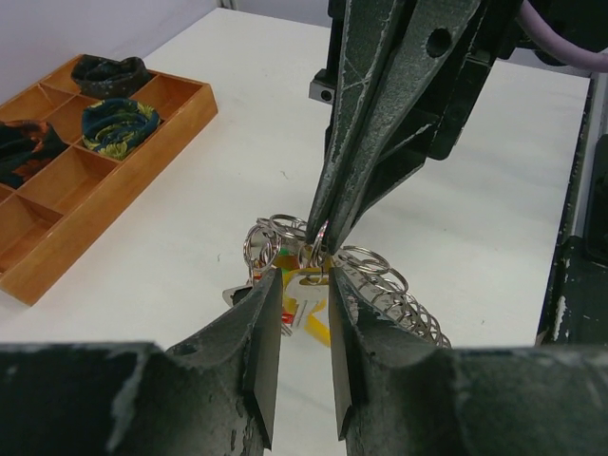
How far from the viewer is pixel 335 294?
0.375ft

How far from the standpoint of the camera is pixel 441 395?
0.033m

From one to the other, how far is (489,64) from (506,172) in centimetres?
33.8

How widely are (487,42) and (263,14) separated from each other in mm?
773

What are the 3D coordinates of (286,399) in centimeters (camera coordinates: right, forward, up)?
(-1.9, 30.4, -14.2)

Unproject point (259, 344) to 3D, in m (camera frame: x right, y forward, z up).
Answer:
(-0.011, 0.081, -0.025)

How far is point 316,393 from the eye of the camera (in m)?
0.305

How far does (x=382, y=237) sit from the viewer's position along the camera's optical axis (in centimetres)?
39.6

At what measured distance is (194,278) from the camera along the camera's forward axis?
1.244ft

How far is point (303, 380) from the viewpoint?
31.2 centimetres

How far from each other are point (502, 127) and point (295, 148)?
0.276m

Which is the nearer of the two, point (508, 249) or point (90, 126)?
point (508, 249)

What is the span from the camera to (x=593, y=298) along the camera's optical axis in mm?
337

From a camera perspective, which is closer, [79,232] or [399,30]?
[399,30]

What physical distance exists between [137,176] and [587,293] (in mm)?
491

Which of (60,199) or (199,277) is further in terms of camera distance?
(60,199)

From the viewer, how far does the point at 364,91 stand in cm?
12.9

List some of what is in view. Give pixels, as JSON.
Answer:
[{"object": "keyring", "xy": [380, 277]}, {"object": "yellow-tagged key", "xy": [316, 330]}]
